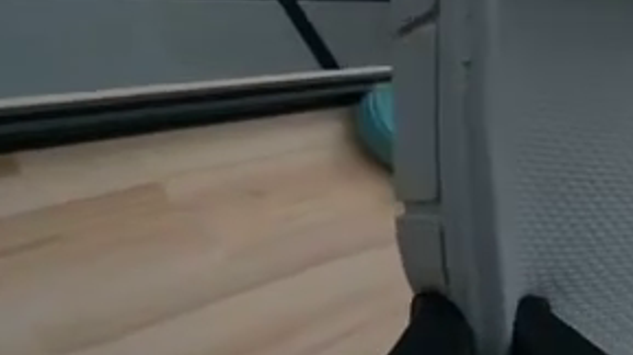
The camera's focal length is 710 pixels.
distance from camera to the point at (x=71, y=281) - 17 inches
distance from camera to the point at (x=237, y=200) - 20 inches
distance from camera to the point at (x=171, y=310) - 17 inches
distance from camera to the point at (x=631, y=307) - 5 inches
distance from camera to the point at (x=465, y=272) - 4 inches
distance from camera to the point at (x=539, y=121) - 5 inches
